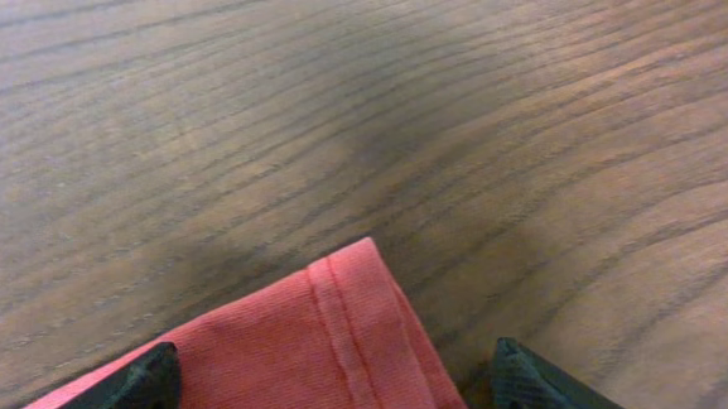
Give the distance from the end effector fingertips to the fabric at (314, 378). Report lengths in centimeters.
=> 0.5 cm
